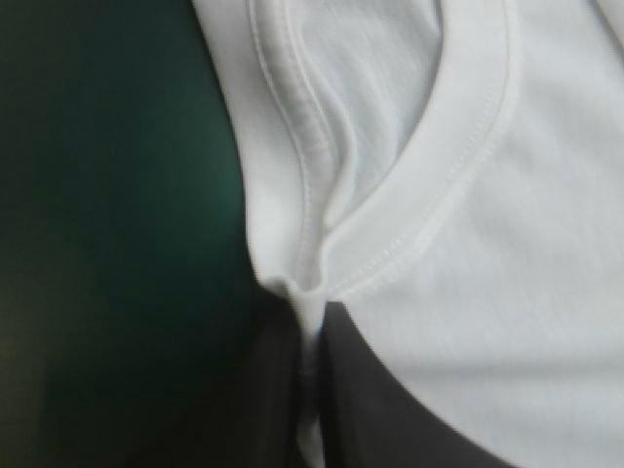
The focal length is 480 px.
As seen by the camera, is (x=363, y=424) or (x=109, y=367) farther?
(x=109, y=367)

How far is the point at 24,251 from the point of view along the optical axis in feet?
0.372

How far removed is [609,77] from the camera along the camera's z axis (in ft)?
0.491

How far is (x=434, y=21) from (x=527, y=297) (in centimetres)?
8.4

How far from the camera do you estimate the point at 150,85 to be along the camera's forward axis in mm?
119

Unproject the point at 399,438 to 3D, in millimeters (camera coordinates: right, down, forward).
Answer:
(12, 30, 65)

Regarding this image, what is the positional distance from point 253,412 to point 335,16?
0.107 m

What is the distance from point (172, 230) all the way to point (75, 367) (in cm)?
3.9

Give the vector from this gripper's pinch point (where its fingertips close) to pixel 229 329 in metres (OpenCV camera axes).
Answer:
(-0.021, -0.002, 0.001)

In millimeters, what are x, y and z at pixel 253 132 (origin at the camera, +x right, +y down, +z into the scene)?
(-14, -20, 126)

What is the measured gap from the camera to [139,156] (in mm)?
118

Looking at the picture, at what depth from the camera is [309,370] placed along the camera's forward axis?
106 mm

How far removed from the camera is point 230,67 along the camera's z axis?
0.411 feet

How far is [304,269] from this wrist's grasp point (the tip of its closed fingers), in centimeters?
1.7

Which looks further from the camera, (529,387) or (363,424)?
(529,387)

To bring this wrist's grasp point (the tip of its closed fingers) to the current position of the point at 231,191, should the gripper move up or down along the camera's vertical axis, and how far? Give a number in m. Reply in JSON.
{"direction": "up", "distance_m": 0.036}

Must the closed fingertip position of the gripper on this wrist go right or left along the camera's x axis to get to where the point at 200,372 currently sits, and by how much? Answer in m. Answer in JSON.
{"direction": "left", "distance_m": 0.028}

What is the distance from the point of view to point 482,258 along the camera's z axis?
5.37 inches

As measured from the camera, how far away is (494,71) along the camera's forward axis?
14.3 cm

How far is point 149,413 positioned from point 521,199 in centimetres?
11.6

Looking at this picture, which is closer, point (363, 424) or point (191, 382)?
point (363, 424)

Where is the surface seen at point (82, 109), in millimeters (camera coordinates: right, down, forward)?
(-54, -24, 116)

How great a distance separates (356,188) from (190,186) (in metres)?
0.043

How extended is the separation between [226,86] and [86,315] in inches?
2.59

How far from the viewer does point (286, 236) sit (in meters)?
0.125
